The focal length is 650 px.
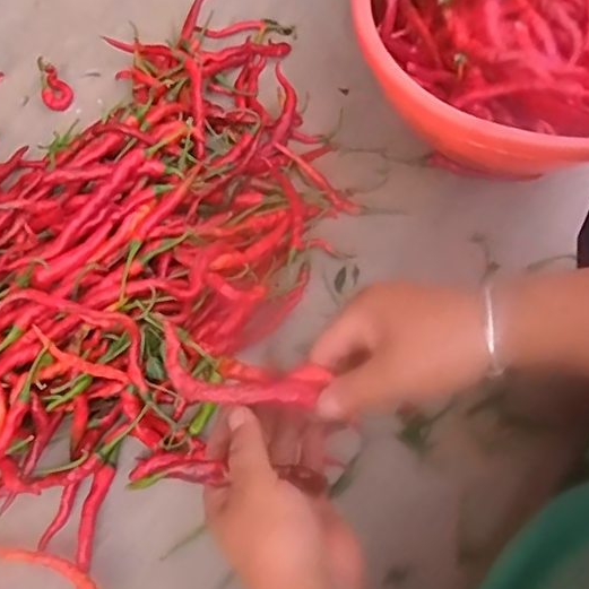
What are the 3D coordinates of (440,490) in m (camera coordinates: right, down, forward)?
(0.119, 0.160, 0.532)

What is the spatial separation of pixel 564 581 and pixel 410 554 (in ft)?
0.600

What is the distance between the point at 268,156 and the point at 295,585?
0.446 metres

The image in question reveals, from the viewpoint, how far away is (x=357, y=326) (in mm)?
363

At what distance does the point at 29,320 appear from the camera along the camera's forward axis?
0.487m

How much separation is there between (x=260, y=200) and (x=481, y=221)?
0.213 meters

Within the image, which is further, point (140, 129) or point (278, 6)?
point (278, 6)

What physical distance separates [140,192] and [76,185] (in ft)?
0.193

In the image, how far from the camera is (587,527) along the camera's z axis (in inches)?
14.89

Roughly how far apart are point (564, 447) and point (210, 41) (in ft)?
1.821

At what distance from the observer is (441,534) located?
0.520m

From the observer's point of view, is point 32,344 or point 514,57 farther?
point 514,57

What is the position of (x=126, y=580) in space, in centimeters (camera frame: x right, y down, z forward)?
(-12.8, 21.7, 48.7)

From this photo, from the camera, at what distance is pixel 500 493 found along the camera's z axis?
20.70 inches

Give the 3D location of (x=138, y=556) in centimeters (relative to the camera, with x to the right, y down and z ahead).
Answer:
(-12.1, 20.3, 49.7)

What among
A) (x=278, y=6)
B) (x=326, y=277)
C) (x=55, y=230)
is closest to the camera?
(x=55, y=230)

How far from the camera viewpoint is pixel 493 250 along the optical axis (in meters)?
0.621

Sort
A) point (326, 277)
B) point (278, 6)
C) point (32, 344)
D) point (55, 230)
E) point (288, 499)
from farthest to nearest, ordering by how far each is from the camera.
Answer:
1. point (278, 6)
2. point (326, 277)
3. point (55, 230)
4. point (32, 344)
5. point (288, 499)

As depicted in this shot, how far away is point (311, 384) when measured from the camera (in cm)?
37.4

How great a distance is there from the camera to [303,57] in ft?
2.411

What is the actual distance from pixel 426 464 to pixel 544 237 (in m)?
0.236

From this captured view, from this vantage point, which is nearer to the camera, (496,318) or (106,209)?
(496,318)

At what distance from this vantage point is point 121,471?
1.717 feet
